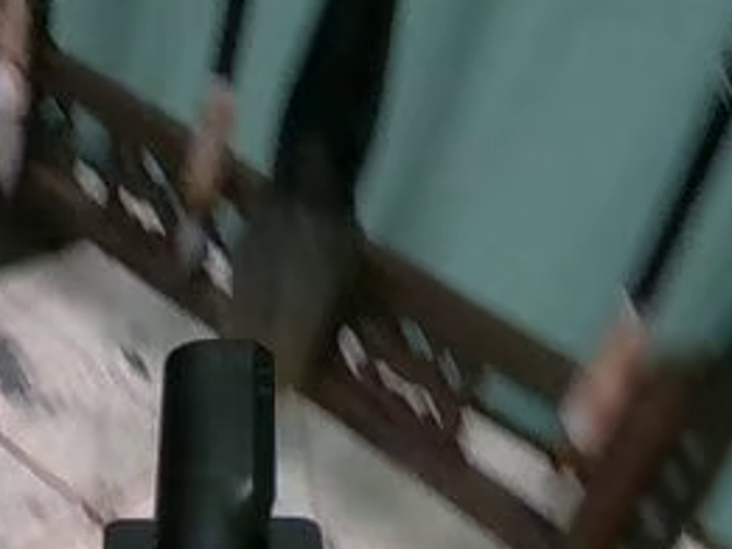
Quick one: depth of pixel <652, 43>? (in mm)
Approximately 352 mm.
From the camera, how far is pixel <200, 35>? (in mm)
428 mm or so.
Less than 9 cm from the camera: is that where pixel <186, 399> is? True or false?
false
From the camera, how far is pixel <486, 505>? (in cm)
Roughly 28.0 cm from the viewpoint.
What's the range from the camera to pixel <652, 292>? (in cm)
24.9 cm from the camera.
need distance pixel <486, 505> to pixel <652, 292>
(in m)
About 0.068 m apart.
